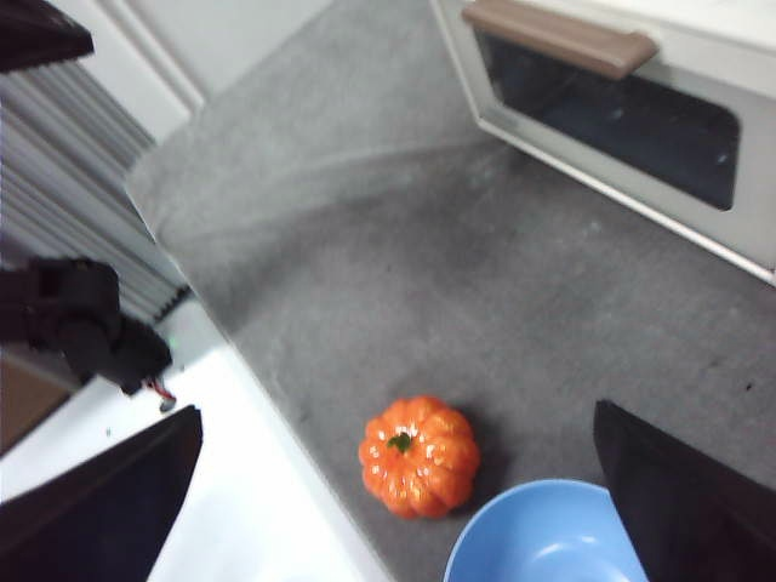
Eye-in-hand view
(1) Which way, left or right, should you tell someone standing behind the camera and facing the same way to turn so the bowl located at [546, 534] is straight ahead?
Solution: right
(2) The bowl located at [546, 534] sits toward which compass direction, west or east, if this photo was taken with the camera level and looking north?
Solution: east
